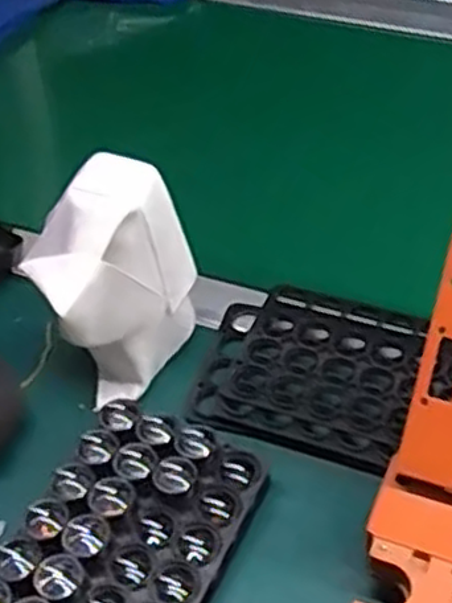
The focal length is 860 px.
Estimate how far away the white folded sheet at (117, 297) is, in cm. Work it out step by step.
Opposite edges: (68, 183), (171, 359)
Real span ≈ 12.0 cm
Span in pixels = sqrt((171 - 68)^2 + (359 - 183)^2) = 204 px
Distance from the camera = focal length * real span / span in pixels = 860 * 12.0 / 204 = 50.6 cm
